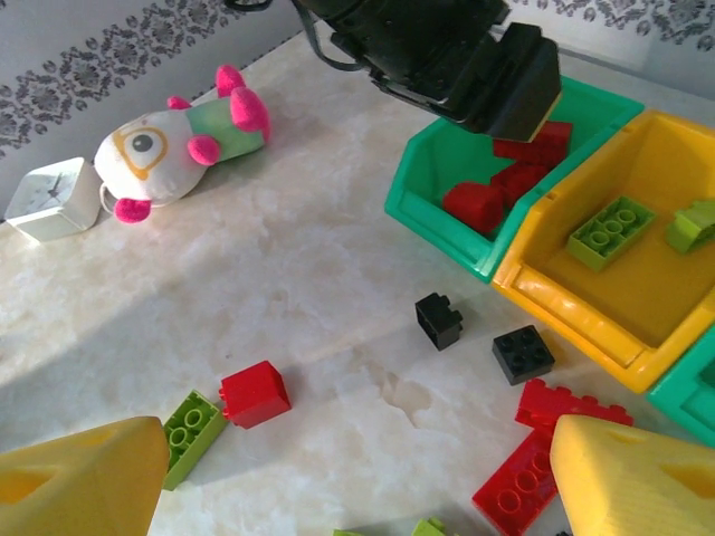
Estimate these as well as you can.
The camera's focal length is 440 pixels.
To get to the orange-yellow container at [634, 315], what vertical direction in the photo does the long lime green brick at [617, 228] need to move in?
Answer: down
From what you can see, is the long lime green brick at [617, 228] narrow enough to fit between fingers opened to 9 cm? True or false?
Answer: True
